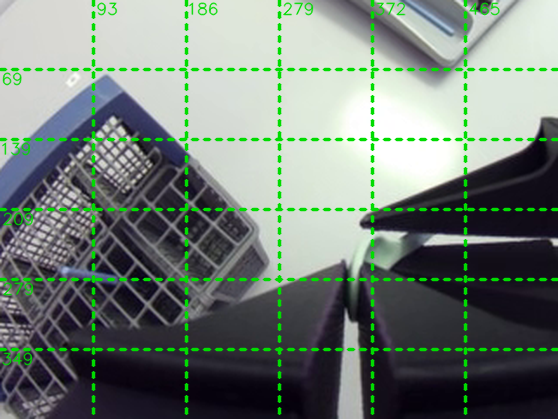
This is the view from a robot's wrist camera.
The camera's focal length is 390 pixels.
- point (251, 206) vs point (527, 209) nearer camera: point (527, 209)
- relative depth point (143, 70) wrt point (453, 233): 28.8 cm
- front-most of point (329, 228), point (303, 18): point (329, 228)
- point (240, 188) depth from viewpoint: 36.1 cm
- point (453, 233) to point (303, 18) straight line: 37.3 cm
